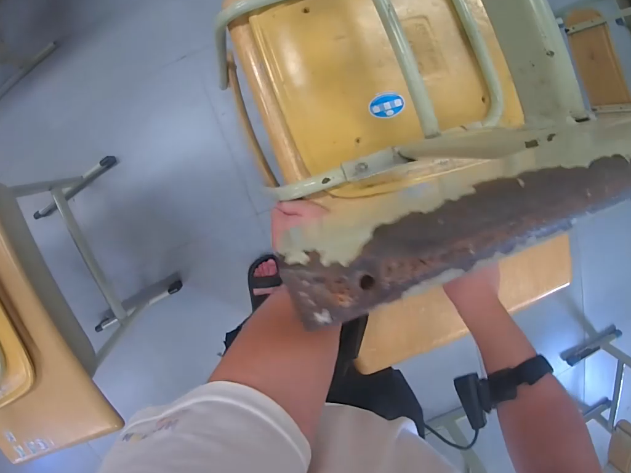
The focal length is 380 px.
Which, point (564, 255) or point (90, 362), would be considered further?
point (90, 362)

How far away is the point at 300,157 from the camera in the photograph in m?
0.473

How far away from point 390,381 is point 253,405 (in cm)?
53.2

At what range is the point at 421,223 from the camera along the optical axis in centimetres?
7.9

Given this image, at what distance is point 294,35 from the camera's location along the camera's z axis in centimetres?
43.8

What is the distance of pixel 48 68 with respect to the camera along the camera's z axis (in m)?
1.040

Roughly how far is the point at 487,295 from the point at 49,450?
82.7 centimetres

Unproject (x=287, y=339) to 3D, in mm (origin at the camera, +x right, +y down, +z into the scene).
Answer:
(-20, 73, 260)

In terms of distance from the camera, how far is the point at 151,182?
117.9 cm

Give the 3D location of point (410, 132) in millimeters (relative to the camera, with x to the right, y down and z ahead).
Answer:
(119, -133, 458)

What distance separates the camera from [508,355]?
380 millimetres

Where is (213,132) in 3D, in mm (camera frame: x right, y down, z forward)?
(-334, -347, 1191)

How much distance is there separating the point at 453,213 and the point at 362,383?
1.891ft

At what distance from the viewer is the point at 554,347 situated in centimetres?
160.3

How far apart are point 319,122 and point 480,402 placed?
389mm

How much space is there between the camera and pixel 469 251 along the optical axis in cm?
7.7

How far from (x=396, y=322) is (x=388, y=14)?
0.410 metres

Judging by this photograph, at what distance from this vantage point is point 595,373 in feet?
5.735

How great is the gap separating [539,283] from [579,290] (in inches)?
54.56
